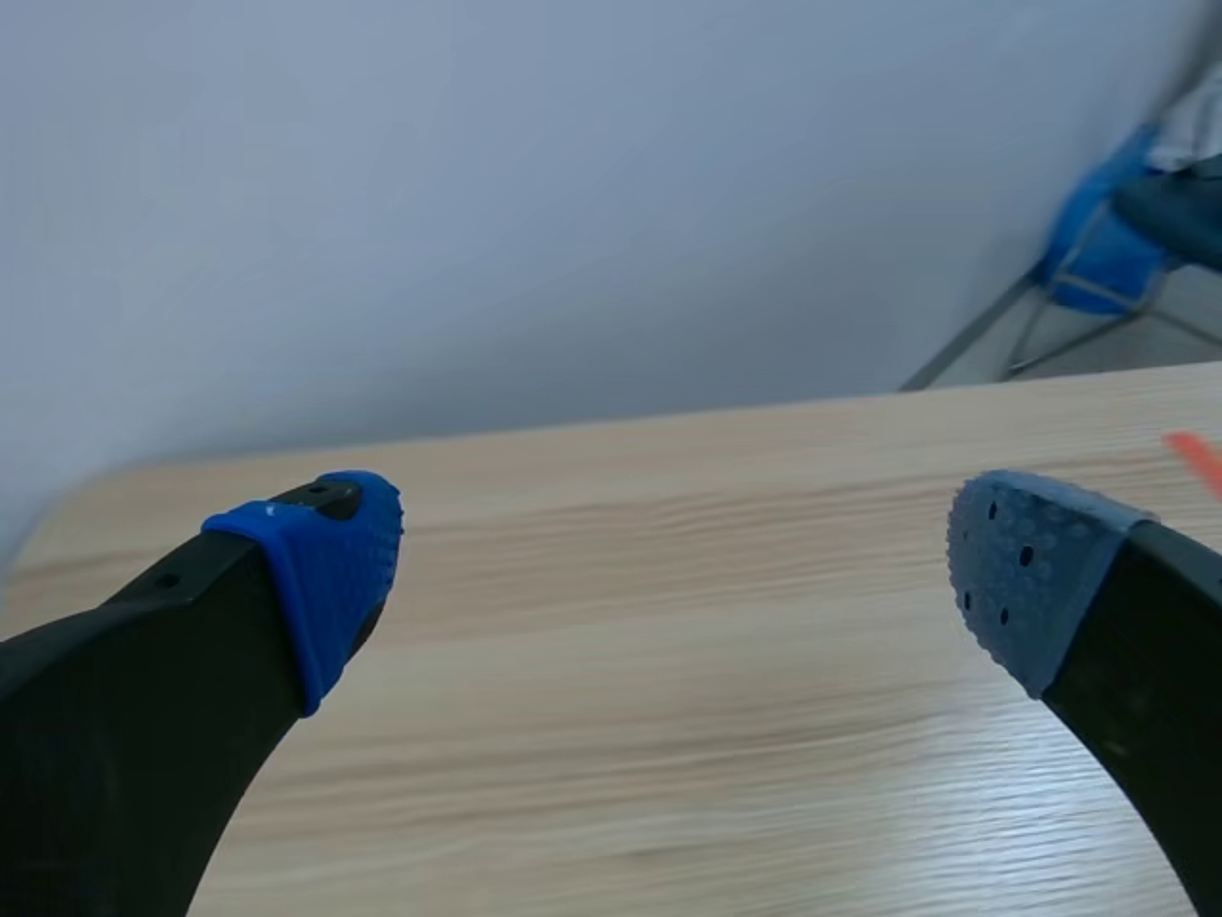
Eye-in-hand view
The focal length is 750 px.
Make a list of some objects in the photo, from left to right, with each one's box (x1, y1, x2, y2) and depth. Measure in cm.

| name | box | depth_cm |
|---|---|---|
| dark chair | [1004, 155, 1222, 378] | 131.0 |
| blue bag | [1035, 126, 1167, 315] | 162.6 |

